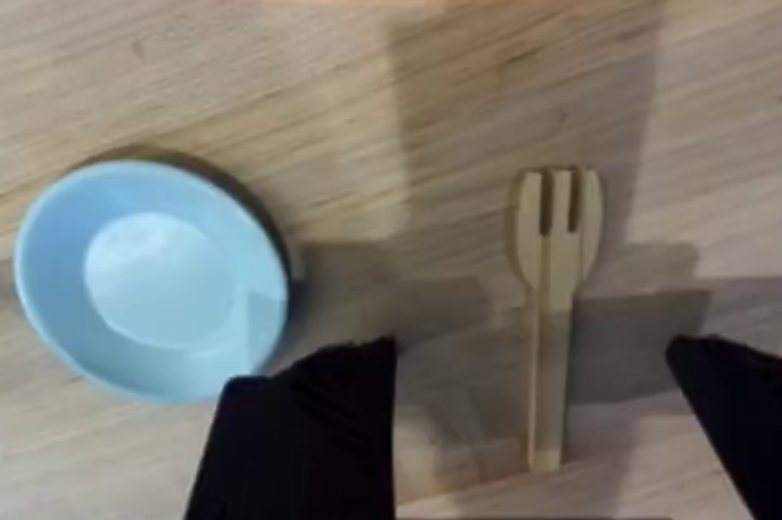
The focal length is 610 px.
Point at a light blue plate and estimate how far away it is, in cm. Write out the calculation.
Pixel: (150, 274)
Edge pixels: (20, 227), (281, 331)
Apparent size = sqrt((281 - 20)^2 + (331 - 227)^2) = 281 px
True size: about 7.8 cm
Distance = focal length * true size / apparent size = 610 * 7.8 / 281 = 16.9 cm
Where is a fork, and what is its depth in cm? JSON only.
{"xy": [547, 301], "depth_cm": 19.8}
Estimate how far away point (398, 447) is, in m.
0.23
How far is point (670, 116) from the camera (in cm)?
17.4
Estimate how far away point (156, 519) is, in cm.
23.9
